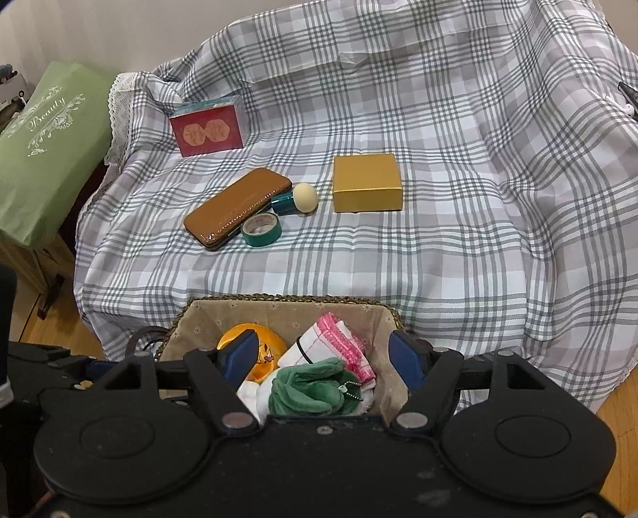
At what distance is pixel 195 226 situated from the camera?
0.36m

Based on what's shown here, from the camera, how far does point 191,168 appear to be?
483 millimetres

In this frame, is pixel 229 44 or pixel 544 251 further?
pixel 229 44

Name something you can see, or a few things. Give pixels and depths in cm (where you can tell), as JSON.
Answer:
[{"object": "green bag", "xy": [48, 147]}, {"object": "woven basket", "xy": [279, 307], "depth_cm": 30.1}]

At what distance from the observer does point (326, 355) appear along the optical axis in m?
0.26

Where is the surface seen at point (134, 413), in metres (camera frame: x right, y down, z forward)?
(-0.043, 0.033, 0.050)

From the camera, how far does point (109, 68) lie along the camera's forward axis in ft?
1.51

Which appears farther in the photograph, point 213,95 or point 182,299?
point 213,95

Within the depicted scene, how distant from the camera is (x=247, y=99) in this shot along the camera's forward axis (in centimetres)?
51.6

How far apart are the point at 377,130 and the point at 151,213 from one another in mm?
410

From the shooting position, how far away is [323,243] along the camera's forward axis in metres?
0.33

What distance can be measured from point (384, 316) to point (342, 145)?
12.62 inches

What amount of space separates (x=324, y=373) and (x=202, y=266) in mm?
203

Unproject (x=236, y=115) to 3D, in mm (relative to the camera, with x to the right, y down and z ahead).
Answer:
(-164, -269, 473)

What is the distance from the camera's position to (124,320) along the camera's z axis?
33.8 centimetres

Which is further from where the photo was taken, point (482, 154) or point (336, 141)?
point (336, 141)

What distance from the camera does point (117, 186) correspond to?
17.09 inches

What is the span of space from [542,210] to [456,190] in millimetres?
125
